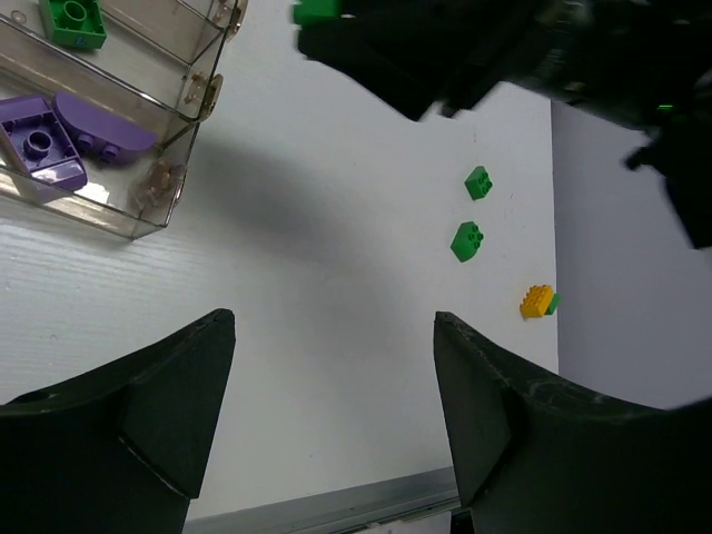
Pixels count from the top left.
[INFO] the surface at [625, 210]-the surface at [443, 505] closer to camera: The surface at [443, 505].
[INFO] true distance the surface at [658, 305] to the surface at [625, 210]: 181 mm.
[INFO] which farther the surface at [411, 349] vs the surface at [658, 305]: The surface at [658, 305].
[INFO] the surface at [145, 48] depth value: 341 mm.
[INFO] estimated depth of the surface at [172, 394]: 100 mm.
